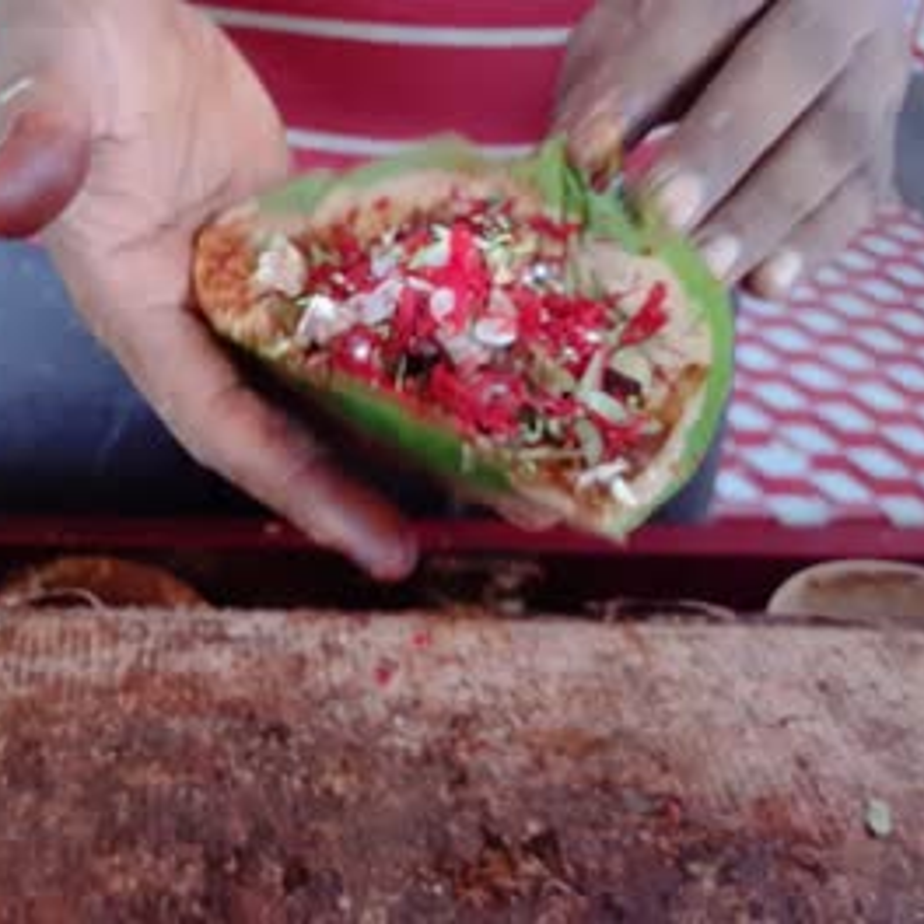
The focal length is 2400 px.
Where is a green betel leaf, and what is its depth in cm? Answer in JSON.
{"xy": [568, 208], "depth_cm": 53.7}
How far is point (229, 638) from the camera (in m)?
0.487
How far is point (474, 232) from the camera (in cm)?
54.0
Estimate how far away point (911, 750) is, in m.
0.468
